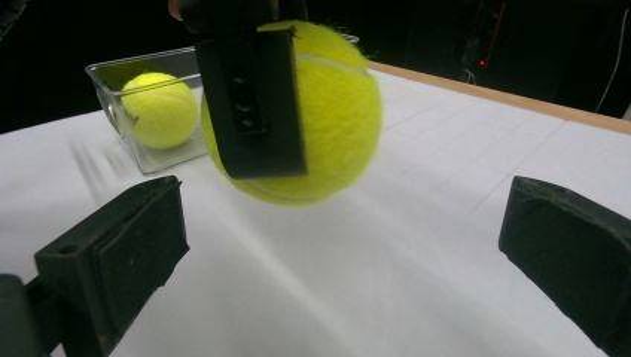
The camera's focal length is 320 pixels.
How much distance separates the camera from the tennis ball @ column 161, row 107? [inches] Approximately 9.7 in.
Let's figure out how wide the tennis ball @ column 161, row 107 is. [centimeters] I'd say 4.9 cm.
